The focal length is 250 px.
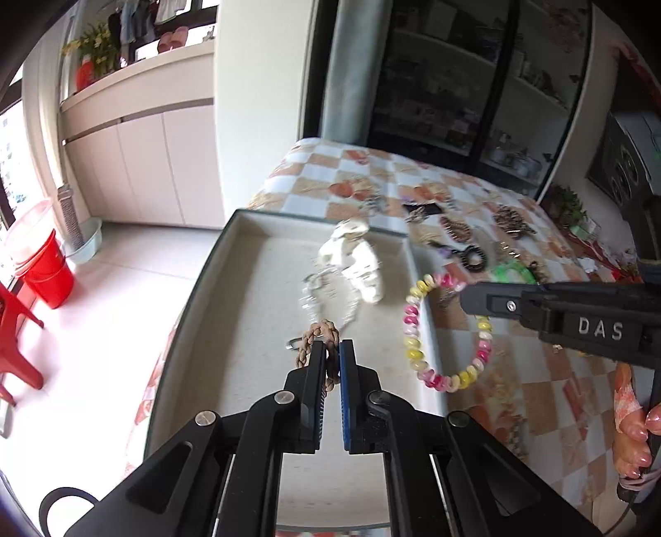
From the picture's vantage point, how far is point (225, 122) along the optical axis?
0.580 meters

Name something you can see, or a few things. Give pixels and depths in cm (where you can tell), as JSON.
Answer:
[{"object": "beige tray", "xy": [231, 297], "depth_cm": 23.4}, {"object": "tan braided bracelet", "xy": [317, 334]}, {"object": "cream scrunchie", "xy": [355, 259], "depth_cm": 25.8}, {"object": "silver chain", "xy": [312, 286]}]

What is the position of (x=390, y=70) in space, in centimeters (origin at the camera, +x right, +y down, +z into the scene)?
(21.6, -80.3, 69.9)

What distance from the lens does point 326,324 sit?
0.144 meters

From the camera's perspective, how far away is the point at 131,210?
970 millimetres

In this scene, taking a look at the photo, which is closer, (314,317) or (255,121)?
(314,317)

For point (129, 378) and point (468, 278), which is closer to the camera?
point (468, 278)

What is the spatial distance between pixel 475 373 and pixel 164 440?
20.8 cm

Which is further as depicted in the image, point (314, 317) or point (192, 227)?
point (192, 227)

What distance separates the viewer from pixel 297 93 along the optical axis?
0.520m

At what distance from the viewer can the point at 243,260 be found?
26.6 centimetres

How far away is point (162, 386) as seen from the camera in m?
0.137

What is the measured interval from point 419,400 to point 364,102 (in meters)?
0.652

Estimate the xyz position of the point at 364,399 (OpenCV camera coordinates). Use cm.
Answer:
(1.1, 4.0, 8.1)

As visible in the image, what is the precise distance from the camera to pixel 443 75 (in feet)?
2.193

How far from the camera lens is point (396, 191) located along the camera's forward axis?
44.7 cm

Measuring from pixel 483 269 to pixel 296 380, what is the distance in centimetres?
33.7
